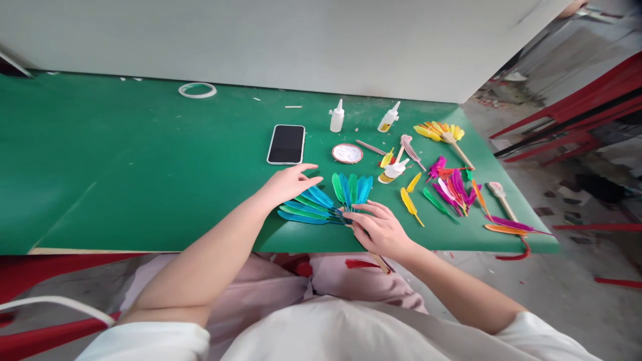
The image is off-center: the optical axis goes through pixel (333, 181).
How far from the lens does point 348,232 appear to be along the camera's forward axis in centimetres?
28.9

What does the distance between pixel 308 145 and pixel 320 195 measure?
0.588ft

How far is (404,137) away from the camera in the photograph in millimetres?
424

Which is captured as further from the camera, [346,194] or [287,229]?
[346,194]

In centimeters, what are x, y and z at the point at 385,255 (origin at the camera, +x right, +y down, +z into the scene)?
(7.8, 14.7, 23.6)

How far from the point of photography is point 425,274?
23.6 centimetres

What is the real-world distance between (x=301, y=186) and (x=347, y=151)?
184mm

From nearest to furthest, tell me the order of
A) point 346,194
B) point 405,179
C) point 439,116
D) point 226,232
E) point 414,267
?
point 226,232, point 414,267, point 346,194, point 405,179, point 439,116

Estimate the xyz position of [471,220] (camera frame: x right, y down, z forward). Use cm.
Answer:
(28.1, 10.6, 31.9)

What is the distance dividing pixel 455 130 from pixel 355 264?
0.536 meters

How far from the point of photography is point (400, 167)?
0.285 m

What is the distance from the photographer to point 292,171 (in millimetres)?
266

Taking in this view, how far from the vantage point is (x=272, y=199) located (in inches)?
9.09

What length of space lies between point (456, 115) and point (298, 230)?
2.175 feet

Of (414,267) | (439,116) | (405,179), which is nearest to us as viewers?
(414,267)

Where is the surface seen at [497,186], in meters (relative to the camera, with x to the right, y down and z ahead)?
(0.387, 0.015, 0.370)

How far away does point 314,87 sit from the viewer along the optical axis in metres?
0.512

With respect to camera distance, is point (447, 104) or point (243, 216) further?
point (447, 104)

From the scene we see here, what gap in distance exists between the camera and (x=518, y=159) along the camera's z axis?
1382 mm

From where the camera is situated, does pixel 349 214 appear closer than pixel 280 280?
Yes

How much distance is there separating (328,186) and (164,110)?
1.662 ft

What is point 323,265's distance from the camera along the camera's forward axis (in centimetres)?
32.5

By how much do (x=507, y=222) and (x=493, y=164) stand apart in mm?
197
